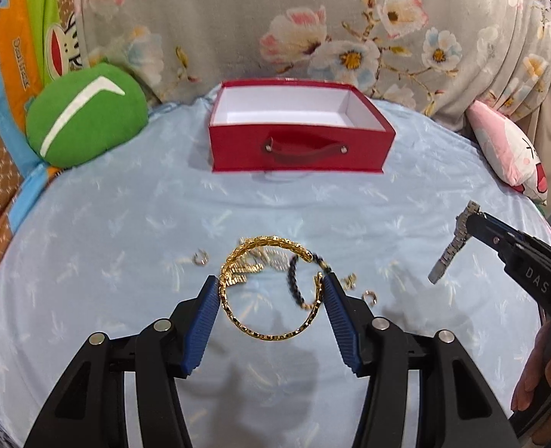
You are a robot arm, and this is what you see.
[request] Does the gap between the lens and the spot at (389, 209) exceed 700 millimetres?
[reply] No
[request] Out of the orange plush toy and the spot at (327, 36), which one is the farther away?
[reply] Orange plush toy not found
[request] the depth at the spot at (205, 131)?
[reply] 488 millimetres
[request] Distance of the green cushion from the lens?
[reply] 377 millimetres
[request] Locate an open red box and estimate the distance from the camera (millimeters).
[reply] (300, 152), 383 millimetres
